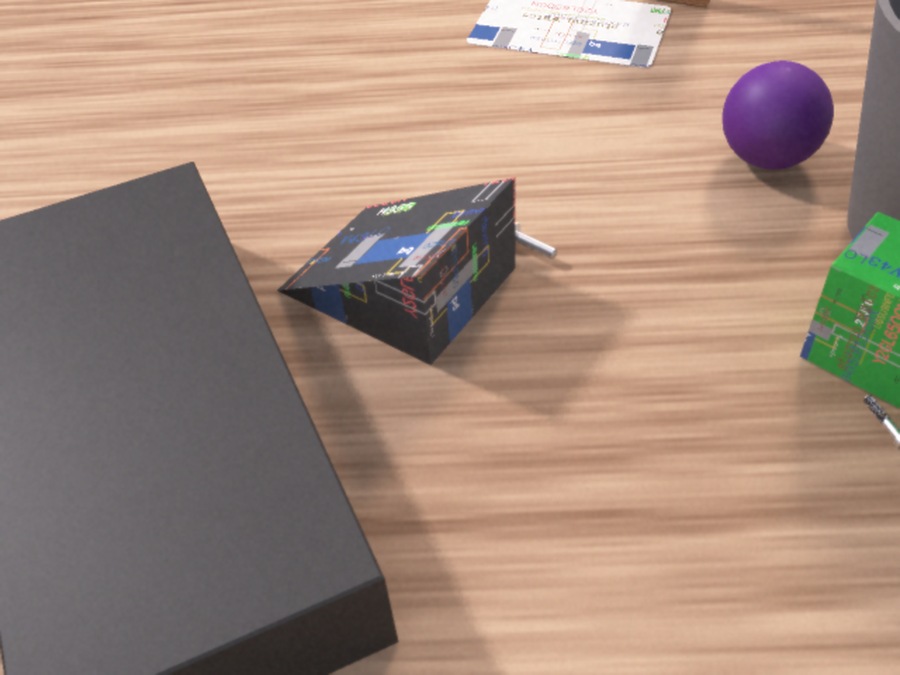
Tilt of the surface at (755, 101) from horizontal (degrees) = 50
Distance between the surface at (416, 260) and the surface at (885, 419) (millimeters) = 148
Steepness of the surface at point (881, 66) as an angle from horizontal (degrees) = 82
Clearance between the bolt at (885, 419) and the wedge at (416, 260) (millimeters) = 122
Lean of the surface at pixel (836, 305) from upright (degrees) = 0
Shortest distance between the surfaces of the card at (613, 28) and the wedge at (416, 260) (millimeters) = 120
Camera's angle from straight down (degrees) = 42
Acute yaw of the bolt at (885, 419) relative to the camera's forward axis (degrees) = 15
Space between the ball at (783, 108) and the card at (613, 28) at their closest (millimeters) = 59
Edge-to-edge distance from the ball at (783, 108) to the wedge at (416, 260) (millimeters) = 96
